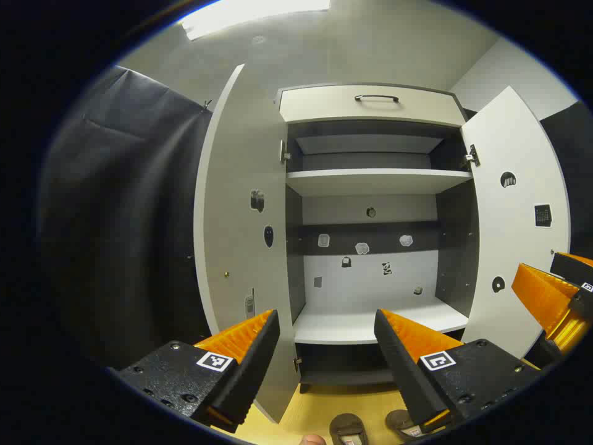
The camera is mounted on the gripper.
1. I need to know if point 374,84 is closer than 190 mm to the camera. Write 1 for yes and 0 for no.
0
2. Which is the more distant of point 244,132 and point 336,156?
Point 336,156
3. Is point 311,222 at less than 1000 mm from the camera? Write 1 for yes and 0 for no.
1
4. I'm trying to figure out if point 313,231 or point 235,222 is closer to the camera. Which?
Point 235,222
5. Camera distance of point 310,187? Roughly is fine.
521 mm
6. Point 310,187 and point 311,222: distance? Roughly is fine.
178 mm
